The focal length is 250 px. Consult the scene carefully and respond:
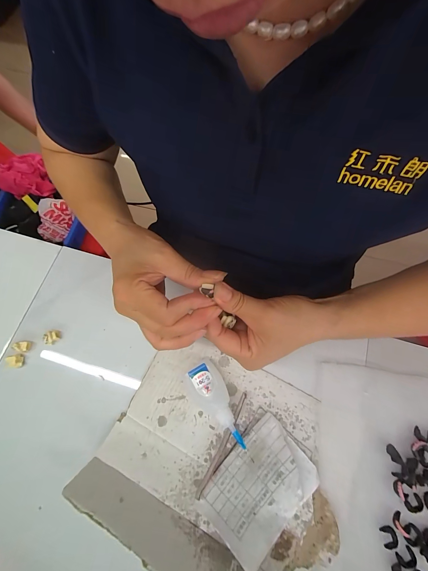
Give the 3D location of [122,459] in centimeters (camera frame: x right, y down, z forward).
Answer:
(-9.2, 17.4, 24.9)

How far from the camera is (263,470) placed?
24.1cm

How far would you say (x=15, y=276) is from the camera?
12.44 inches

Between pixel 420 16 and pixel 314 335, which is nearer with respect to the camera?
pixel 420 16

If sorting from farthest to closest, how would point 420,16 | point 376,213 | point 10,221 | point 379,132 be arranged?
point 10,221
point 376,213
point 379,132
point 420,16

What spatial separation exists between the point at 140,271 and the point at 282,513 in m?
0.256

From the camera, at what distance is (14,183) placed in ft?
2.114

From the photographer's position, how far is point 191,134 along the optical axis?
206 mm

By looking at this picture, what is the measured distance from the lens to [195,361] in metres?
0.280

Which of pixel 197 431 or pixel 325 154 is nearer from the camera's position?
pixel 325 154

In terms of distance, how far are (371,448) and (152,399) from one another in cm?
22.8

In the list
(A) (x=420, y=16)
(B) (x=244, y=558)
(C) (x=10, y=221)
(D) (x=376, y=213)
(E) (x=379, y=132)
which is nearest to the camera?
(A) (x=420, y=16)

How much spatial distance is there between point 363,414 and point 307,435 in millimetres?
62

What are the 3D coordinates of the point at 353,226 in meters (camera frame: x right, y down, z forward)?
(0.118, -0.050, 0.210)

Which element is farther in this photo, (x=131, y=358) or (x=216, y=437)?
(x=131, y=358)

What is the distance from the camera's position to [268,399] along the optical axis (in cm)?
26.7

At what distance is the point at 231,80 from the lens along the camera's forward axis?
0.518ft

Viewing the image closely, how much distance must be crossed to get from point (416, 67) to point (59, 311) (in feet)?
1.216

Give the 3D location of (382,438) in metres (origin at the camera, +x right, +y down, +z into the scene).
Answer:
(0.170, 0.154, 0.250)

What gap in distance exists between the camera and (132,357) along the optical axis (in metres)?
0.288

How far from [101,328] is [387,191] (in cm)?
30.9

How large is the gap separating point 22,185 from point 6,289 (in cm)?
48.7

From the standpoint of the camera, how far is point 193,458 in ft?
0.825
